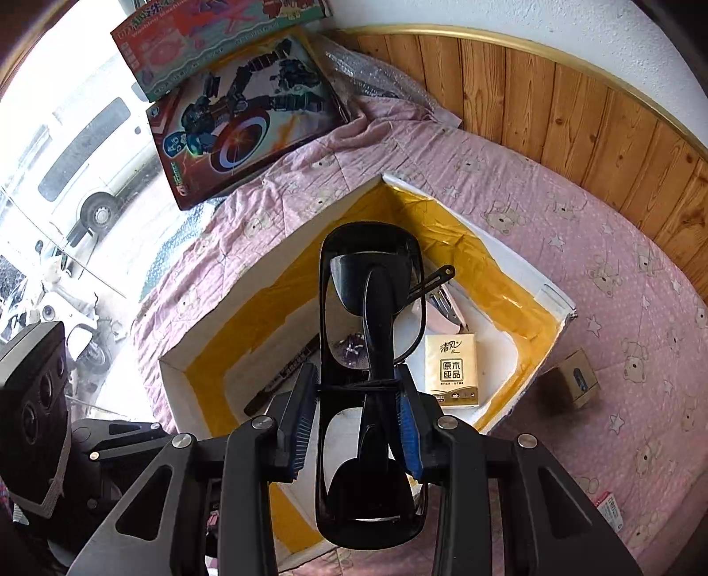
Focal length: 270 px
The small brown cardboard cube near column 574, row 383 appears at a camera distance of 18.6 centimetres.
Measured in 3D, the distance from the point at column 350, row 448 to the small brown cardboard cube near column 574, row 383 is 23.5 centimetres.
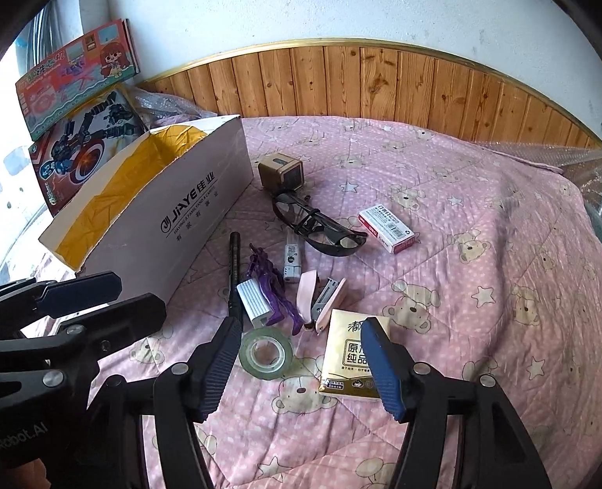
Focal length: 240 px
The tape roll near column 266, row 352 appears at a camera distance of 20.5 centimetres.
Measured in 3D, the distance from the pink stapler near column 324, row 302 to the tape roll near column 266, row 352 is 7.2 centimetres.
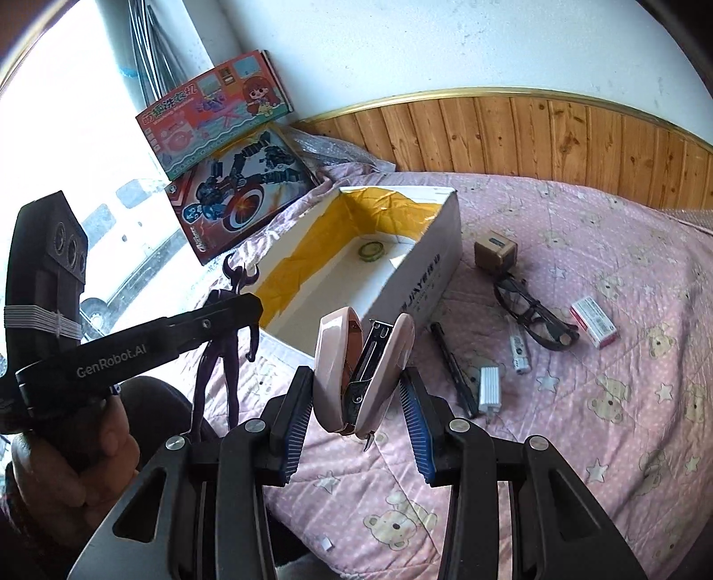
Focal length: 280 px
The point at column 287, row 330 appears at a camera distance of 43.0 centimetres.
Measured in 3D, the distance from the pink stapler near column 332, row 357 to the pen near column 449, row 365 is 22.8 centimetres.
